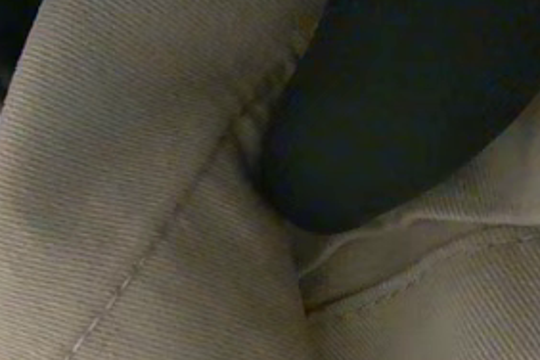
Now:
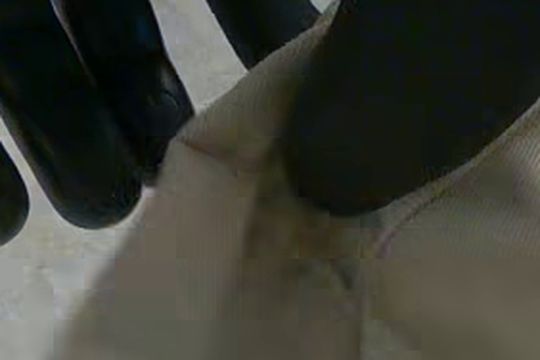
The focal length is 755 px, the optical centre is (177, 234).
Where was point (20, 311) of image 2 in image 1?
out of view
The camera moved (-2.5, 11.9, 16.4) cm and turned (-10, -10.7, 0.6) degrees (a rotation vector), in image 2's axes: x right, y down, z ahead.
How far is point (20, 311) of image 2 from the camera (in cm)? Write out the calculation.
Match in image 1: out of view, so can't triangulate
Depth ≈ 53.3 cm
